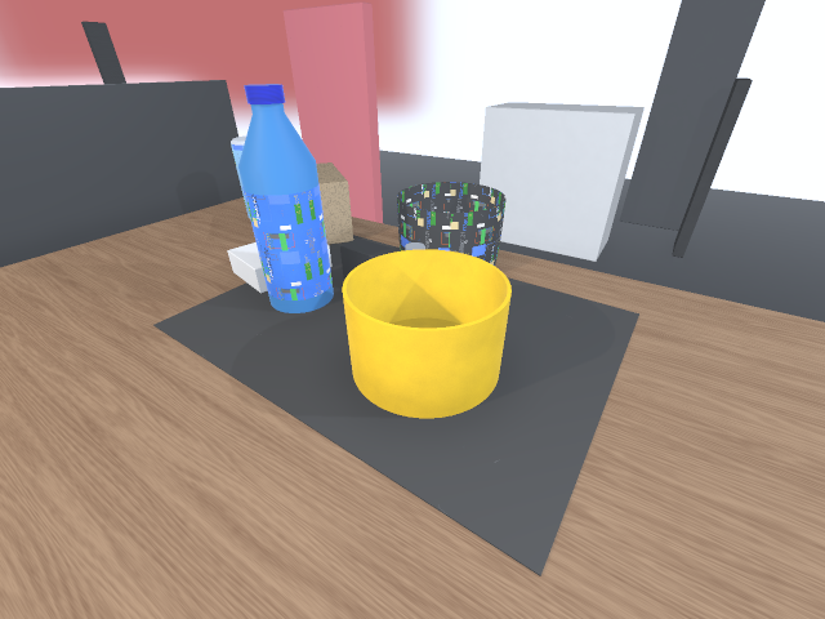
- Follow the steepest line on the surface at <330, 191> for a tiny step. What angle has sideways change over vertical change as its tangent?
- 0°
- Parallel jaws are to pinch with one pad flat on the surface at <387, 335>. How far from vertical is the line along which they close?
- 90°
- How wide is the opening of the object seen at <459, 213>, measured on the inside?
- 12.2cm
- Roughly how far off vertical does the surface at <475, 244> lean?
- 2°
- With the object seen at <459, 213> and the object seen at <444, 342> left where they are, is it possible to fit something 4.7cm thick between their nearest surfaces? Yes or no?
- Yes
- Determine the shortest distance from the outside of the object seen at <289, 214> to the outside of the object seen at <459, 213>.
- 9.0cm
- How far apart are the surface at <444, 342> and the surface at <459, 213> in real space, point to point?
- 19.9cm
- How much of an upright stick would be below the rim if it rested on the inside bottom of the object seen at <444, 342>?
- 6.9cm
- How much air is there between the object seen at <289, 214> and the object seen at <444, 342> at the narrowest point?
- 7.7cm
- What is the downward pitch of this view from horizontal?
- 32°
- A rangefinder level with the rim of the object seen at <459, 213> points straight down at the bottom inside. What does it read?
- 8.1cm
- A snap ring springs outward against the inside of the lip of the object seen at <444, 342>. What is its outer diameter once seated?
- 11.7cm
